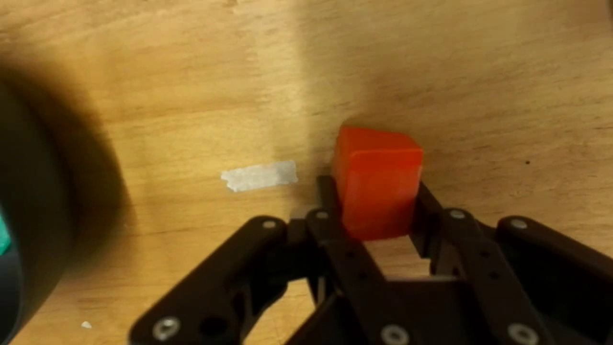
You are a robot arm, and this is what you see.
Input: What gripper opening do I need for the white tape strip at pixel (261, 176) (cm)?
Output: 1.3 centimeters
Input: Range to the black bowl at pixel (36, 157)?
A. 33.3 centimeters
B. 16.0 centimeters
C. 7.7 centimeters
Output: B
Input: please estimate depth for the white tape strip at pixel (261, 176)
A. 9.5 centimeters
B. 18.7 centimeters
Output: B
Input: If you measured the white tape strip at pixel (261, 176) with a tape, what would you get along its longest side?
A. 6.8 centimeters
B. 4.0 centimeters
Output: B
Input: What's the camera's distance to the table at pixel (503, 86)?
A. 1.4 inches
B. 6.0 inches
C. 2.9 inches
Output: B
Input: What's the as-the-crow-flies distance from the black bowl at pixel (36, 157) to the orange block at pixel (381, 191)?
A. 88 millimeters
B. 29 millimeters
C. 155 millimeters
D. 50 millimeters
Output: C
